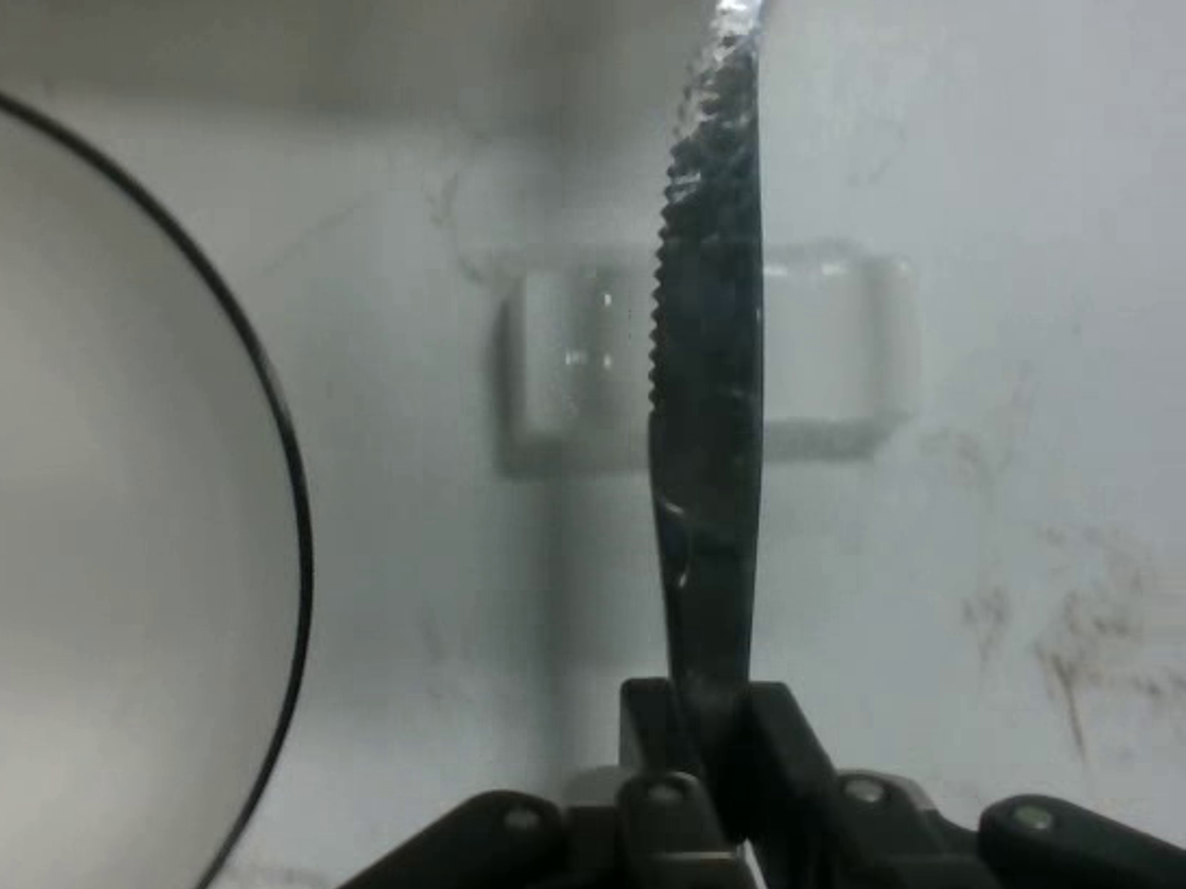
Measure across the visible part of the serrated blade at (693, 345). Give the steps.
Real size ~ 1.4 cm
Opposite edges: (656, 345), (762, 346)
Size in pixels = sqrt((762 - 656)**2 + (346 - 345)**2) = 106 px
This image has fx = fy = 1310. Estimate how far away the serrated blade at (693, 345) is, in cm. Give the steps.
Depth = focal length * real size / size in pixels = 1310 * 1.4 / 106 = 17.3 cm
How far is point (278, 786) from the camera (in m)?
0.24
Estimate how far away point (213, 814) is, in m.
0.22
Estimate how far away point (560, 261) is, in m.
0.25
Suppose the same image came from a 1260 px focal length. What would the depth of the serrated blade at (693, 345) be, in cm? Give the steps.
Depth = focal length * real size / size in pixels = 1260 * 1.4 / 106 = 16.6 cm
